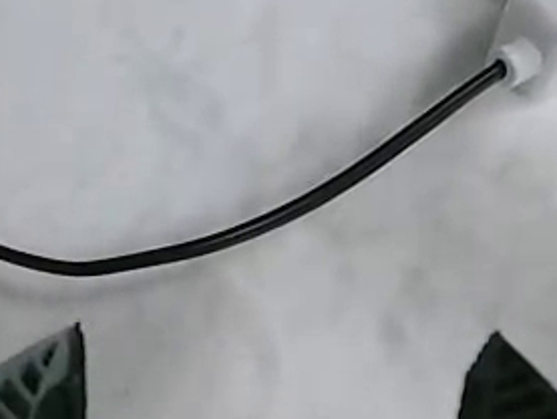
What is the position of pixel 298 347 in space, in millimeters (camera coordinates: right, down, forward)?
(4, 27, 188)

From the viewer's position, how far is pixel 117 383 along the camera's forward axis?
182 millimetres

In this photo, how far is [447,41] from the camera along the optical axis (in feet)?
0.72

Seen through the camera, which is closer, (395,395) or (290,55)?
(395,395)

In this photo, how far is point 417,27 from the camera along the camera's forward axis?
22.0 centimetres

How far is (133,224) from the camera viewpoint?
195 millimetres

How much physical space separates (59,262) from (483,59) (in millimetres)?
107

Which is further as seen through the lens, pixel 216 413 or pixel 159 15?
pixel 159 15

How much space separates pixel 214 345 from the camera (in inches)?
7.34

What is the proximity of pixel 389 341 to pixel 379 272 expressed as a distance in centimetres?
1.4

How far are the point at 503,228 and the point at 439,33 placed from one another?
0.05 metres

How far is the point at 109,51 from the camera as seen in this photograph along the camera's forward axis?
21.1 centimetres

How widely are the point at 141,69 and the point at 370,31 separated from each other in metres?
0.05

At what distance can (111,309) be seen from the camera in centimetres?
18.7

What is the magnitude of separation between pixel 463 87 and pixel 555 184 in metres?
0.03

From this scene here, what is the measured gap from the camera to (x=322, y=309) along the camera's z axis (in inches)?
7.54

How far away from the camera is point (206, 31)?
215 mm

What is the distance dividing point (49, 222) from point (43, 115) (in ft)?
0.09

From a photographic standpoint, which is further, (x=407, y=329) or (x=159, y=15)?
(x=159, y=15)

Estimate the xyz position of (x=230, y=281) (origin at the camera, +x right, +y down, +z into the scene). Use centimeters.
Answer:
(-1.0, 1.5, 19.2)

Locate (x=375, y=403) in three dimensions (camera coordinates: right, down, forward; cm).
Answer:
(1.8, 3.7, 18.5)
